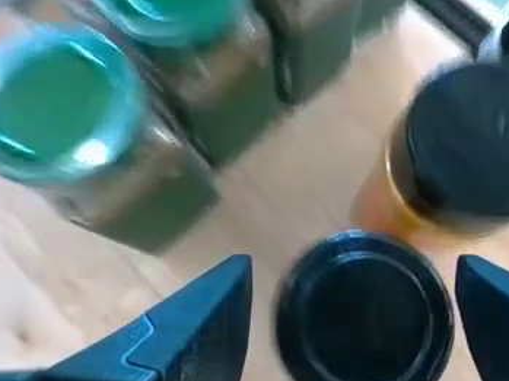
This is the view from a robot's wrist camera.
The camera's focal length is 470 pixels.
**in gripper-cam coordinates, is the black-lidded jar located at x=365, y=321 an up move or a down move?
Options: down | up**
down

**So how far away from us is the black-lidded jar located at x=365, y=321 in this picture?
Options: 0.529 metres | 0.188 metres | 0.112 metres | 0.315 metres**
0.112 metres

